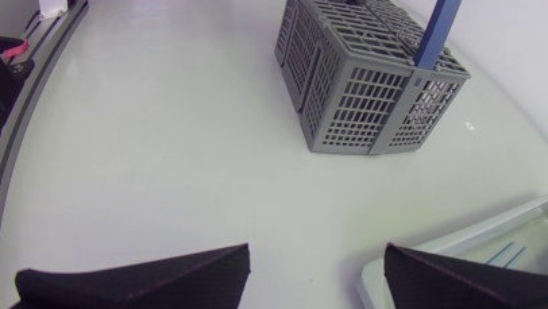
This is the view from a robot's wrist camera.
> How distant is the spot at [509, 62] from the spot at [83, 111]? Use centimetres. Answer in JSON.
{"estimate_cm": 82.1}
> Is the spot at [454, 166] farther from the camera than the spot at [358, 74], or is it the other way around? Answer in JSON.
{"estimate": "spot at [454, 166]"}
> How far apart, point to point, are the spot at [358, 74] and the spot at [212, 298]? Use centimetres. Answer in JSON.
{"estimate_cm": 21.8}
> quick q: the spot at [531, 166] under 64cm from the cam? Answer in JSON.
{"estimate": true}
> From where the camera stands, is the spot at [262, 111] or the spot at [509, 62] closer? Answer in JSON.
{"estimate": "spot at [262, 111]"}
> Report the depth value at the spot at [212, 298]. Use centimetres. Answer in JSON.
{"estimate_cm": 8.2}
